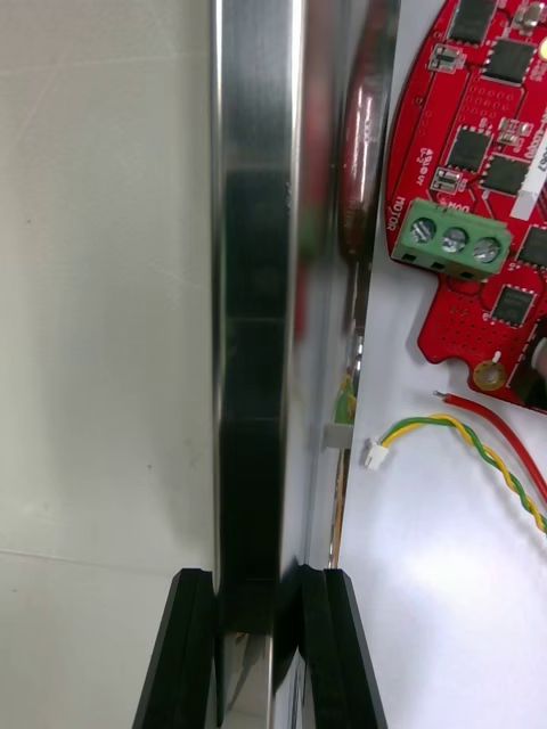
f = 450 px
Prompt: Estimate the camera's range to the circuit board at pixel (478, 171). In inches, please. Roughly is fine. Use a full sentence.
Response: The circuit board at pixel (478, 171) sits 3 inches from the camera.

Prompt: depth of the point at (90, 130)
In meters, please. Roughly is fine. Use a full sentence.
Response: The distance between the lens and the point at (90, 130) is 0.08 meters.

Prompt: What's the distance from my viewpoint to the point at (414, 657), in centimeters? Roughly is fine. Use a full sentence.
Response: The point at (414, 657) sits 12 centimeters from the camera.

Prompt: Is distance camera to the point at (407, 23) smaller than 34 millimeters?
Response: No.

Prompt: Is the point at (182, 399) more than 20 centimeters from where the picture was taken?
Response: No.

